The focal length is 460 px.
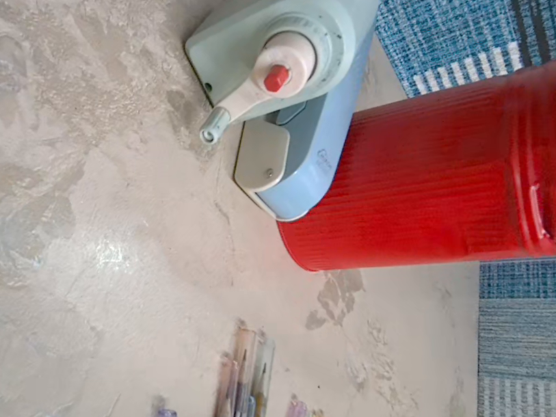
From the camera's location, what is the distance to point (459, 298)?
747mm

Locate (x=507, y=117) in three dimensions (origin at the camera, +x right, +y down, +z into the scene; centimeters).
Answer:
(10.8, -4.1, 28.3)

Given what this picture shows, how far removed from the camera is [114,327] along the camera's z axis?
19.9cm

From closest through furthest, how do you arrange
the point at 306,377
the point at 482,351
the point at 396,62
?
the point at 306,377 → the point at 396,62 → the point at 482,351

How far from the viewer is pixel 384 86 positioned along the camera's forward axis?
583 mm

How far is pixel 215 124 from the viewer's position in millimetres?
250

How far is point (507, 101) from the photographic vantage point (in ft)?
0.945

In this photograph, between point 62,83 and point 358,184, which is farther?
point 358,184

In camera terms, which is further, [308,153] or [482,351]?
[482,351]

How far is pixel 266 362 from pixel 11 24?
23.3 centimetres

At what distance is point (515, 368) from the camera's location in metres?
0.846

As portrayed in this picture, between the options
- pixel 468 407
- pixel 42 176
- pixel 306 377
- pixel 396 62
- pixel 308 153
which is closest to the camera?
pixel 42 176

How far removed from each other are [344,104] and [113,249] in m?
0.173

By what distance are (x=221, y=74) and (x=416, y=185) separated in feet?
0.412

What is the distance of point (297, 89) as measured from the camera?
0.239m

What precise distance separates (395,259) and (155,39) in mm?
197

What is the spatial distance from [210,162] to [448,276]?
0.516 meters

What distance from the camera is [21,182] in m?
0.168

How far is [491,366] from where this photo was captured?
0.856 m

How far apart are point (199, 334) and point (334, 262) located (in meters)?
0.130

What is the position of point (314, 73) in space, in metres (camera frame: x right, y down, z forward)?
(0.014, -0.061, 0.246)

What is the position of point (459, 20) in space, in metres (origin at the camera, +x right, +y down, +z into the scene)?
(0.184, -0.191, 0.612)

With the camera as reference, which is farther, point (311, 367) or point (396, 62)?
point (396, 62)
